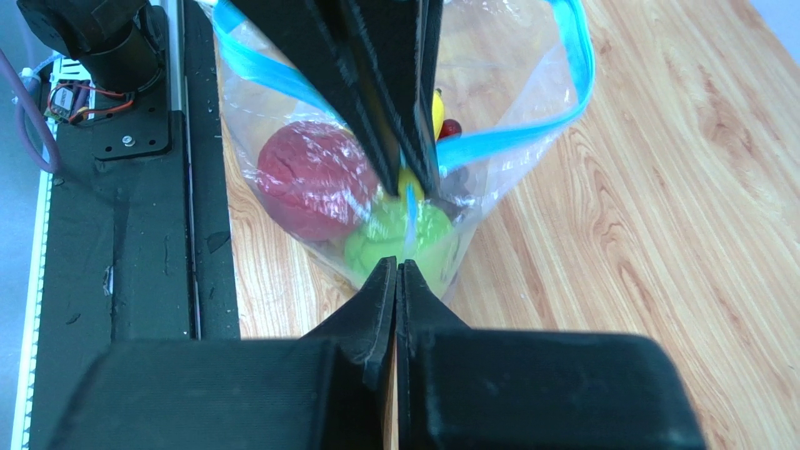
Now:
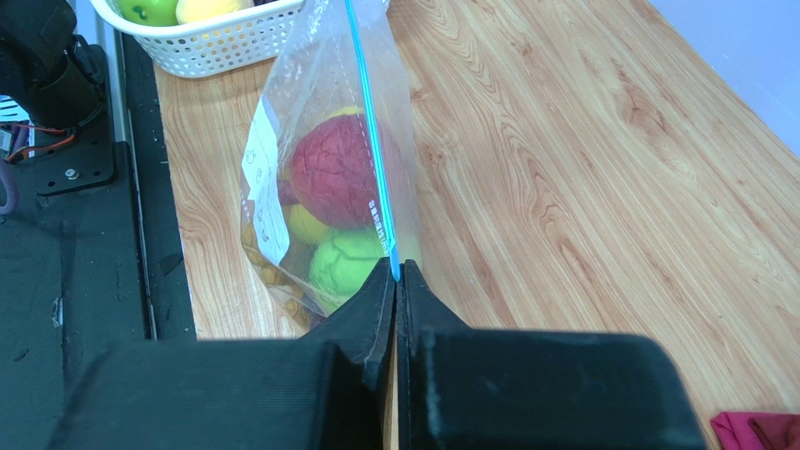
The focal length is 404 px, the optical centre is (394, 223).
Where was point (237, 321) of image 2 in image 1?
[279, 310]
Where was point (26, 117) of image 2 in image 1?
[88, 77]
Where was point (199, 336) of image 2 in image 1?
[241, 320]
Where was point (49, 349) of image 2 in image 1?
[99, 316]
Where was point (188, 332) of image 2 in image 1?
[230, 314]
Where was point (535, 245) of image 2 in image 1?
[593, 265]
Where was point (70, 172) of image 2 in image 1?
[127, 139]
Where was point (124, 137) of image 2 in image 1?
[179, 106]
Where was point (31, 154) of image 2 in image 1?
[91, 116]
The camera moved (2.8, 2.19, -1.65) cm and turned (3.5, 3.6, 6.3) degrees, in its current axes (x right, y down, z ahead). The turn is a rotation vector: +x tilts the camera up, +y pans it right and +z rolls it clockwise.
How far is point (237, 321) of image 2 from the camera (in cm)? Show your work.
Same point in image 1: (279, 310)
Lens distortion: small
Corrected for the turn = (279, 310) rotated by (-3.5, -3.6, -6.3) degrees = (261, 352)
Shift in y = 352 − 321 = 31 px
Pixels from centre = 352 − 223 = 129 px
Depth = (focal length × move down − pixels from centre × move ahead) / shift = (404 × 2.19 − 129 × (-1.65)) / 31 = (884.76 − (-212.85)) / 31 = 1097.61 / 31 = 35.4 cm
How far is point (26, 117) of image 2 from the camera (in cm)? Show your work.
Same point in image 1: (88, 77)
Lens distortion: small
Corrected for the turn = (88, 77) rotated by (-3.5, -3.6, -6.3) degrees = (38, 134)
Shift in y = 134 − 117 = 17 px
Pixels from centre = 134 − 223 = -89 px
Depth = (focal length × move down − pixels from centre × move ahead) / shift = (404 × 2.19 − (-89) × (-1.65)) / 17 = (884.76 − 146.85) / 17 = 737.91 / 17 = 43.4 cm
